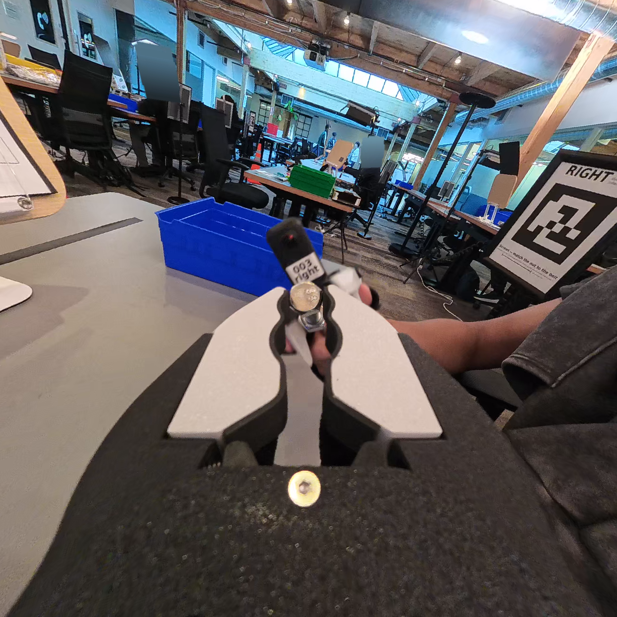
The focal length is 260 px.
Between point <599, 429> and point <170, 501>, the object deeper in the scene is point <599, 429>.
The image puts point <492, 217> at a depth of 2141 mm.
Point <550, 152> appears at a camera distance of 4595 mm.
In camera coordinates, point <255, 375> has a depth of 77 mm.
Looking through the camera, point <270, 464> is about 256 mm away.
